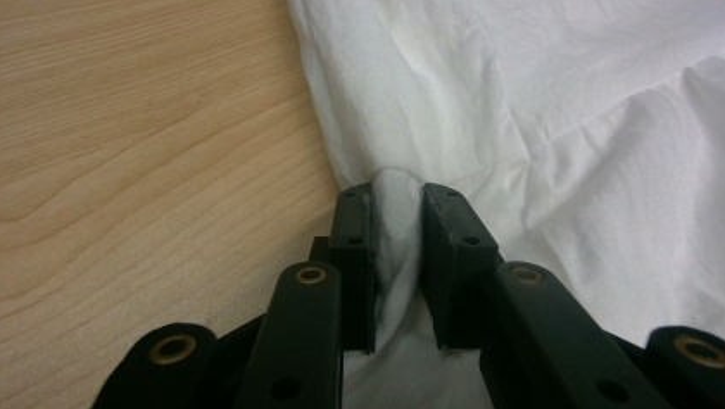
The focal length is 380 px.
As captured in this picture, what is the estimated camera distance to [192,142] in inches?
5.09

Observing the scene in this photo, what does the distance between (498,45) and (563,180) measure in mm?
65

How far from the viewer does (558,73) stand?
0.152m

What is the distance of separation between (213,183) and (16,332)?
62 millimetres

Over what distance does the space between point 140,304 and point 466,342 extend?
8.6 cm

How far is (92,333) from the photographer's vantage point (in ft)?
0.319

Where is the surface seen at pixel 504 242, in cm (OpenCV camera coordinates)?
(4.0, 1.1, 10.6)

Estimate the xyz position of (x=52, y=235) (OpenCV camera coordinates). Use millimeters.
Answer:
(-91, 9, 109)

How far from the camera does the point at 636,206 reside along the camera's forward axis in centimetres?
11.8

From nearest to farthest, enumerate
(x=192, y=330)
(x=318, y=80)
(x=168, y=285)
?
(x=192, y=330) → (x=168, y=285) → (x=318, y=80)

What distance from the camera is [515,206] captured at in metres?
0.113

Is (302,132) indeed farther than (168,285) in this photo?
Yes

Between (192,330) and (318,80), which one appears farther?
(318,80)

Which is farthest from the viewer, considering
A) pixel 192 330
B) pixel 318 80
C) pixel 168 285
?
pixel 318 80

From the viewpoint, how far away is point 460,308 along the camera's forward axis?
76 mm

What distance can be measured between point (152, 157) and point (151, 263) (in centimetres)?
3.8

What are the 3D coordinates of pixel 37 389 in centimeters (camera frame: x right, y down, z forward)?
(-7.9, 4.5, 9.0)

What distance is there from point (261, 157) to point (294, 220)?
2.7 centimetres

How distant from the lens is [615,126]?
0.141 meters

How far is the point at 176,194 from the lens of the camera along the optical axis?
11.9 centimetres

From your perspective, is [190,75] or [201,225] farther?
[190,75]

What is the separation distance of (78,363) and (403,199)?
9.3cm

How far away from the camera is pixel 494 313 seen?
68 millimetres
